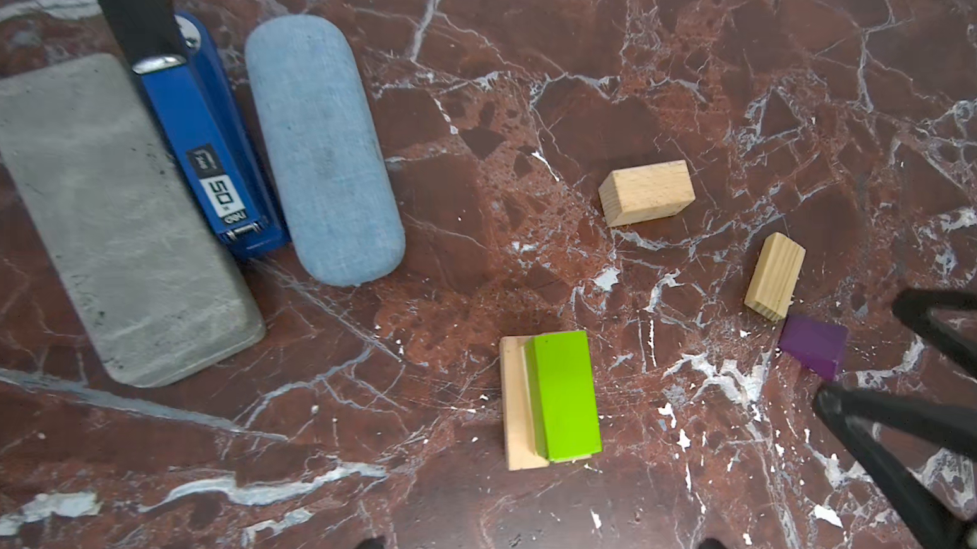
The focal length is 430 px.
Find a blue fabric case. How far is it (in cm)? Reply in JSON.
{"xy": [311, 100], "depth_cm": 24.7}
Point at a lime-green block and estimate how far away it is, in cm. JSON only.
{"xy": [555, 353], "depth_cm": 22.3}
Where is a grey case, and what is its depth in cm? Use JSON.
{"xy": [155, 287], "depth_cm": 21.9}
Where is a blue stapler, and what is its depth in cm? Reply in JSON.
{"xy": [168, 45], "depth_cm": 22.0}
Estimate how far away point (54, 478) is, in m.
0.226
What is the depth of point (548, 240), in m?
0.310
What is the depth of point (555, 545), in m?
0.280
